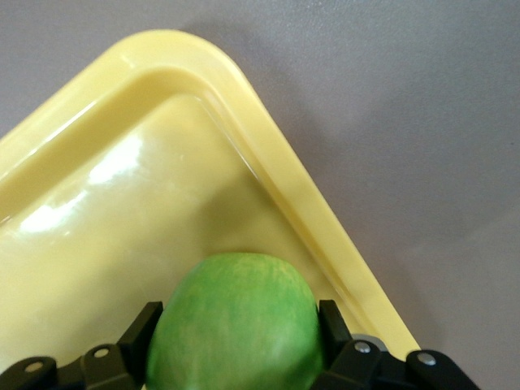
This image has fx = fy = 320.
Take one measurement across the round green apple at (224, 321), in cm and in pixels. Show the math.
Real span: about 6.6 cm
Edges: (158, 321), (318, 321)
Span in the image = 318 - 158 = 160 px
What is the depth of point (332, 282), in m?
0.18
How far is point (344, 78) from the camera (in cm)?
15.1
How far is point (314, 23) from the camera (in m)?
0.14
